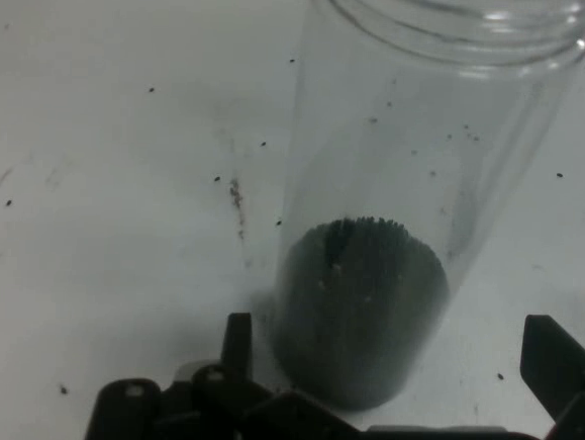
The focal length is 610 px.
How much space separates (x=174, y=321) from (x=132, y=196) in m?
0.07

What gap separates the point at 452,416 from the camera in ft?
0.80

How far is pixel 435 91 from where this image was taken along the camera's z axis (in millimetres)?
376

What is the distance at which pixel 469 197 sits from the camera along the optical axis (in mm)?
323

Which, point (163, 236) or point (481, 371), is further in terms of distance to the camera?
point (163, 236)

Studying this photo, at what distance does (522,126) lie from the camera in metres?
0.36

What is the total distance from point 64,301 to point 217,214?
0.08 metres

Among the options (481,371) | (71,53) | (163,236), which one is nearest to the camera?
(481,371)

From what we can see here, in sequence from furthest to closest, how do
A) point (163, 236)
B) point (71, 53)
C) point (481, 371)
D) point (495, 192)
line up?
point (71, 53)
point (495, 192)
point (163, 236)
point (481, 371)

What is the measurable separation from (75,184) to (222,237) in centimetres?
8.0

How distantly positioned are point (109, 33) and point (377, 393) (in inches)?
10.97

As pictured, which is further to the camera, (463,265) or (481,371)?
(463,265)

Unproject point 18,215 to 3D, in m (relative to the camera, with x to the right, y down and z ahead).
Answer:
(-0.129, -0.002, 0.289)

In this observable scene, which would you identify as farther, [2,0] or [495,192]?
[2,0]

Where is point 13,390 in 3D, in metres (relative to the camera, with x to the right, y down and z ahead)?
(-0.107, 0.066, 0.235)

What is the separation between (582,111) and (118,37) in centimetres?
28.9

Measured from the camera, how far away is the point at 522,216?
1.041 feet

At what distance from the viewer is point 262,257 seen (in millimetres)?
286

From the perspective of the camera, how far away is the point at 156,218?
0.969 feet

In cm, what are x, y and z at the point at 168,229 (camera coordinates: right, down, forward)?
(-6.0, 0.4, 29.2)

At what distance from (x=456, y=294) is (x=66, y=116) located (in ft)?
0.74

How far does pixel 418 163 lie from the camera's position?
33.2 centimetres

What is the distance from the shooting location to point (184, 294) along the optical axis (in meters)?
0.27
